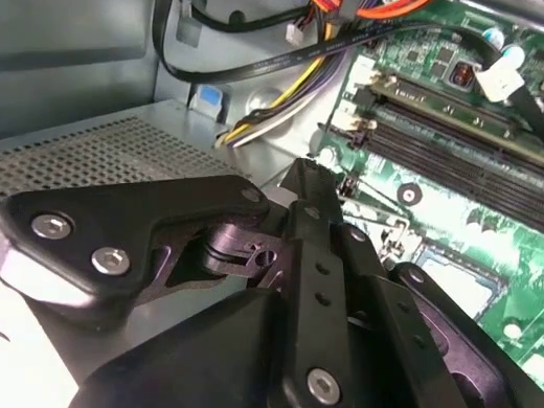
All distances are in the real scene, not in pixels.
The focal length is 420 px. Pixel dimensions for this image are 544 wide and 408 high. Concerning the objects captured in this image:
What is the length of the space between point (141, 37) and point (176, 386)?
20.3cm

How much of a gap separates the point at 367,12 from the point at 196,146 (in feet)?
0.327

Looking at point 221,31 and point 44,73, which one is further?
point 221,31

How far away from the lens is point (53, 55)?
0.583 feet

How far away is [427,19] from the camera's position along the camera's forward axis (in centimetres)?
16.6

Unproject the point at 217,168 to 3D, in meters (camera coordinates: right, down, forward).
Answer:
(-0.025, -0.016, 0.191)

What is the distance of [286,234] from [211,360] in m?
0.053

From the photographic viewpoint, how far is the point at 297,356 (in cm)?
6.7

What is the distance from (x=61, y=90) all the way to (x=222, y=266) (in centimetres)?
13.0

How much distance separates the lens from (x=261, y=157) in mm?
214

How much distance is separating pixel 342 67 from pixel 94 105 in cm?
12.8

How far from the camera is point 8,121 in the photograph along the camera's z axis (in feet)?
0.580

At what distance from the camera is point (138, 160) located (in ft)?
0.579

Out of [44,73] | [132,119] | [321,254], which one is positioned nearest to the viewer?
[321,254]

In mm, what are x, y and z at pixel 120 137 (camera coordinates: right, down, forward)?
(-68, -30, 188)

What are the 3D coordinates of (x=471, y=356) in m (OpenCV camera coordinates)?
(0.048, 0.037, 0.098)

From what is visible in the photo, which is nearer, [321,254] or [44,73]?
[321,254]

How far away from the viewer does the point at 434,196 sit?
0.191m

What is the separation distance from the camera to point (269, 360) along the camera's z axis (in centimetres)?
7.4

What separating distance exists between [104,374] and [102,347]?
0.42 inches

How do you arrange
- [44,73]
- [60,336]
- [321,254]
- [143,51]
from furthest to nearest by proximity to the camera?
[143,51]
[44,73]
[321,254]
[60,336]

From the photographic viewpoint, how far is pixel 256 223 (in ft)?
0.386

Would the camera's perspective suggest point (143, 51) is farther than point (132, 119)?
Yes
